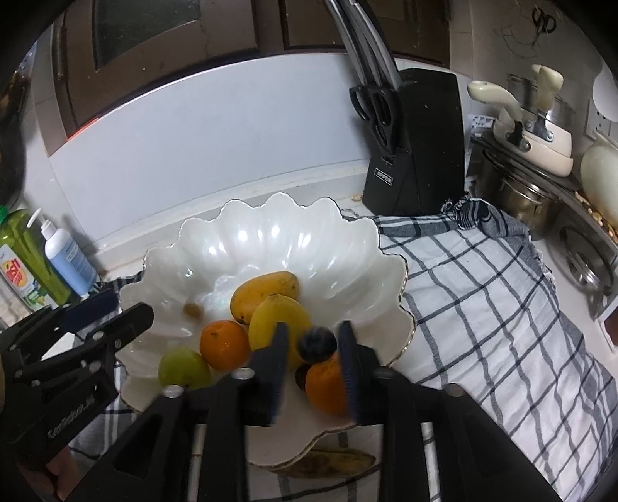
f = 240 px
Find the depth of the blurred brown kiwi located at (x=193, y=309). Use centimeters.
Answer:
25.1 cm
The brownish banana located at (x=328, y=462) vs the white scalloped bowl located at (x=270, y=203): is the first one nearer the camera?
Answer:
yes
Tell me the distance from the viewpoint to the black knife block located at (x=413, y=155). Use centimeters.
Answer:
25.4 cm
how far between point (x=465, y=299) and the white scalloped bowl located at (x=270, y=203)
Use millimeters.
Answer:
266 mm
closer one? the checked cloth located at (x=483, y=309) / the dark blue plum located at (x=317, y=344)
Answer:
the dark blue plum
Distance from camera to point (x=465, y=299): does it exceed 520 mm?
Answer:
no
